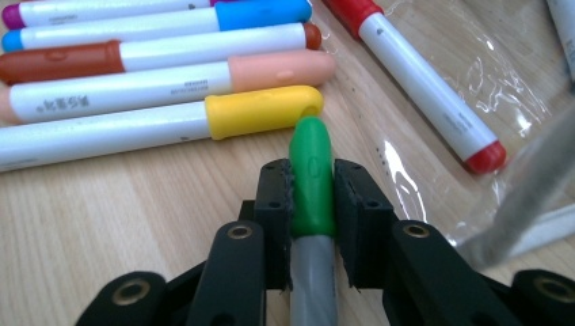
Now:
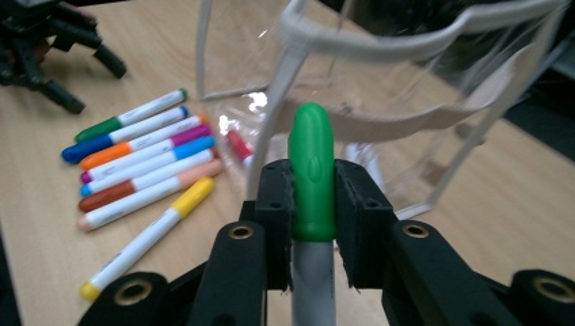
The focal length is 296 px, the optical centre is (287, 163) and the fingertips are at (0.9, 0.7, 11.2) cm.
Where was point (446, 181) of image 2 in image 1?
out of view
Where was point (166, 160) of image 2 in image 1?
[200, 26]
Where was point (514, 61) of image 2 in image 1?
out of view
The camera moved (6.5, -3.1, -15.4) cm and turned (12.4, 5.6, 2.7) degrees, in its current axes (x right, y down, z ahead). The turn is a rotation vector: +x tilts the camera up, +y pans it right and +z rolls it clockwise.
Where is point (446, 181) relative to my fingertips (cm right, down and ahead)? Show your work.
Same point in image 1: out of view, so can't triangulate
Depth ≈ 29.4 cm
Right of the camera ≈ 16.0 cm
Down from the camera ≈ 1.8 cm
Offset = (right, down, depth) - fingertips = (16.0, 1.8, 29.4) - (0.9, 0.7, 11.2) = (15.1, 1.1, 18.2) cm
Between the fingers? no
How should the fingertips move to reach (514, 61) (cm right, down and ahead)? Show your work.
Same point in image 1: out of view, so can't triangulate
Depth ≈ 18.4 cm
Right of the camera ≈ 14.3 cm
Down from the camera ≈ -6.4 cm
Offset = (right, down, depth) - fingertips = (14.3, -6.4, 18.4) - (0.9, 0.7, 11.2) = (13.4, -7.1, 7.2) cm
Between the fingers? no
